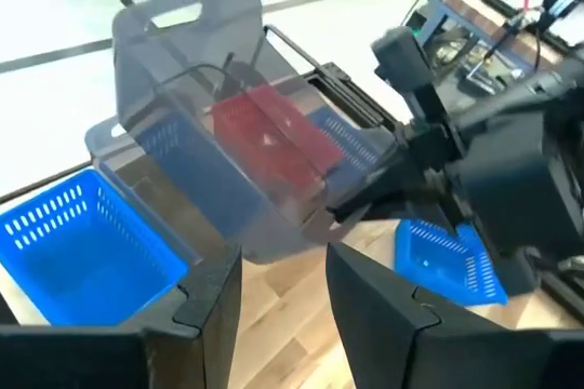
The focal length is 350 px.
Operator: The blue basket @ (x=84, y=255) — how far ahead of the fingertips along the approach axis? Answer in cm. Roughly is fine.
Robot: 23cm.
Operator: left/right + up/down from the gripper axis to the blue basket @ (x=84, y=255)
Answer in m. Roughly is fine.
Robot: Left 0.20m, then down 0.13m.
